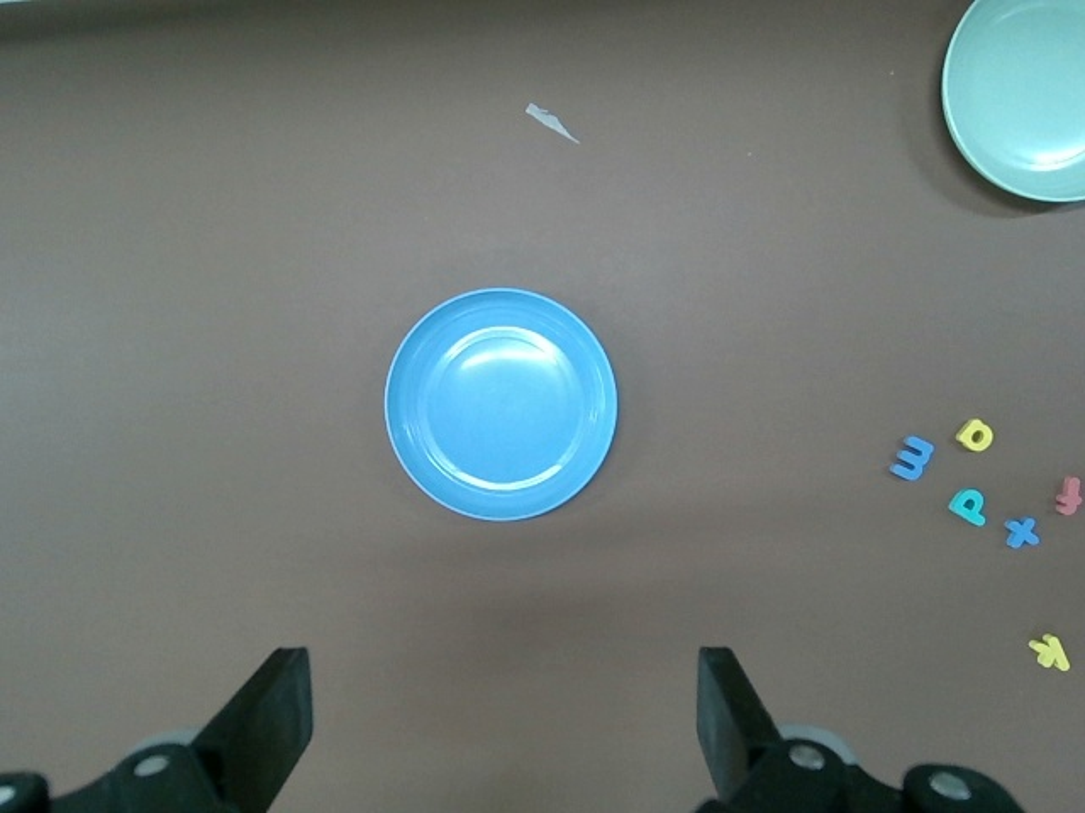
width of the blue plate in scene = 200 millimeters
